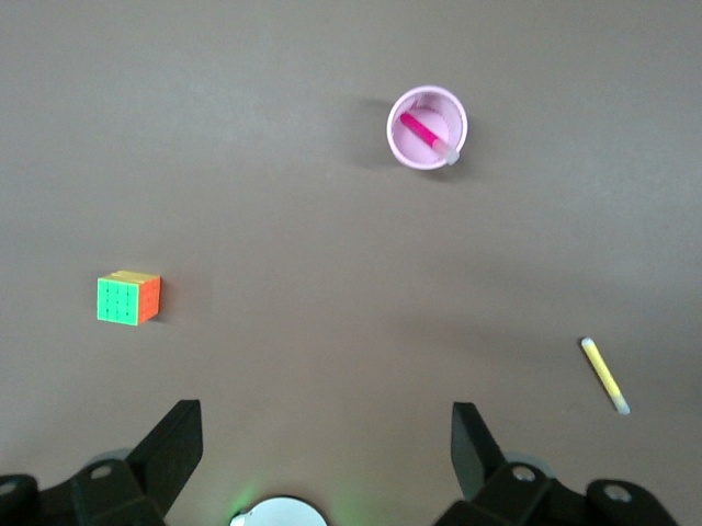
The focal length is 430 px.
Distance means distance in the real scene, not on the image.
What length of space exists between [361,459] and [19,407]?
0.57m

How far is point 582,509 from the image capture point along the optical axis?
0.10m

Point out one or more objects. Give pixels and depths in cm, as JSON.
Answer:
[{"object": "marker", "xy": [416, 125], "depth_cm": 52.7}, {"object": "cup", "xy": [455, 110], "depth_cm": 48.2}]

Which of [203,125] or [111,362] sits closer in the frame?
[203,125]

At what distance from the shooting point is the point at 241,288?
2.060ft

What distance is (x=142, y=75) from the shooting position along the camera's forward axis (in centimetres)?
57.8

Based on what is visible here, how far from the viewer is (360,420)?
0.66 metres

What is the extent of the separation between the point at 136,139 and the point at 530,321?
61.7 centimetres

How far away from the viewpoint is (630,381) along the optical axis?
2.028ft

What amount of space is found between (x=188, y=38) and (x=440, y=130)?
0.36m

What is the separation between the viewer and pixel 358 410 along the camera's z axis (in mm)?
654

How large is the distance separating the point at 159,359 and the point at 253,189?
308 mm

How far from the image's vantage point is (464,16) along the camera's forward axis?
0.54 metres

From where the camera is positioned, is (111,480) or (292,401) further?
(292,401)

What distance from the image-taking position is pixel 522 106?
0.56 m

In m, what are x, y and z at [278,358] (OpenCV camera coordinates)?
(-0.116, 0.139, 0.646)

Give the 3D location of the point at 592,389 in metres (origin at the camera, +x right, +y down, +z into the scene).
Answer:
(0.353, 0.181, 0.624)

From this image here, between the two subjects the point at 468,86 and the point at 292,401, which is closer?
the point at 468,86
